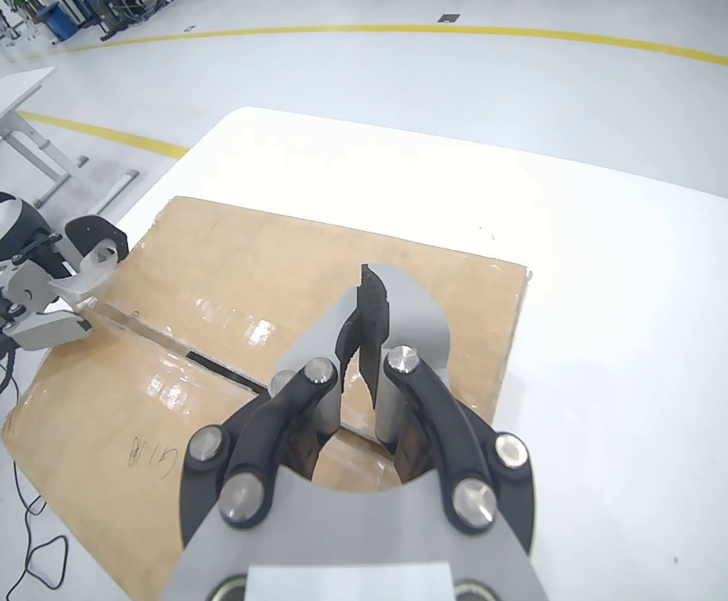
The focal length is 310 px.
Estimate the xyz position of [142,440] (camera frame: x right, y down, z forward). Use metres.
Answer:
(-0.133, 0.084, 0.178)

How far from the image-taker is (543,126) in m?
1.266

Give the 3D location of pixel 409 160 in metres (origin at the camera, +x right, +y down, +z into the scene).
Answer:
(0.065, -0.213, 0.462)

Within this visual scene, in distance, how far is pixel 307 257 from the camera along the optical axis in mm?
214

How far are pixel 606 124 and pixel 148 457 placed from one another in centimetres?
175.1

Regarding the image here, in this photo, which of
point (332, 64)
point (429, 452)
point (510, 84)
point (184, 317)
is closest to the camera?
point (429, 452)

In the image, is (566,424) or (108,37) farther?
(108,37)

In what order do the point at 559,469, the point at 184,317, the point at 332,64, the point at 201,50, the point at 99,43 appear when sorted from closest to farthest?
the point at 184,317, the point at 559,469, the point at 332,64, the point at 201,50, the point at 99,43

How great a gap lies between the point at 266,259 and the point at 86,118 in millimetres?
3447

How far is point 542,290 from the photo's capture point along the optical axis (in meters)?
0.333

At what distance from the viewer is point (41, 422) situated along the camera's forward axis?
7.89 inches

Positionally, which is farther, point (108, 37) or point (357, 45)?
point (108, 37)

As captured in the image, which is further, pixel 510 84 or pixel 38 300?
pixel 510 84

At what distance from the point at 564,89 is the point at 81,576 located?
103.06 inches

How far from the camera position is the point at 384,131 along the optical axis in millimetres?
504

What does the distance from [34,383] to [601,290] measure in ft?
1.698

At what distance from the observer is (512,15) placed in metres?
1.713

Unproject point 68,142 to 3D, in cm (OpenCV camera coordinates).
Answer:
(-237.0, -125.9, 223.5)

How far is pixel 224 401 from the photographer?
178 mm

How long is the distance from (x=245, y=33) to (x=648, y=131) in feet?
9.792

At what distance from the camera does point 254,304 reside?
0.207 metres

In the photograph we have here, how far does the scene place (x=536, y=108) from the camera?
1.323 m

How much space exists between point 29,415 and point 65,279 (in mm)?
113
